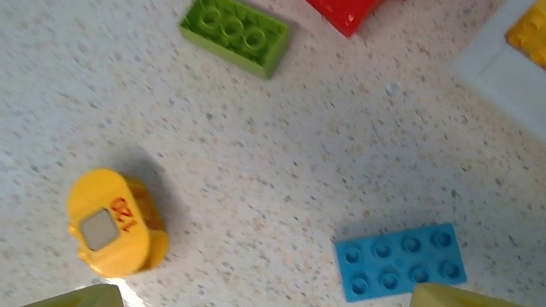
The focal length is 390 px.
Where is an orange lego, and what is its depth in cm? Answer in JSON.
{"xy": [116, 224], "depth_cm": 21.3}
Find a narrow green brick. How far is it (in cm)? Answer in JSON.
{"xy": [239, 33], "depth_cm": 24.0}
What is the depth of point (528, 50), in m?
0.227
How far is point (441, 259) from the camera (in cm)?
20.4
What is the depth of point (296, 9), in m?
0.262
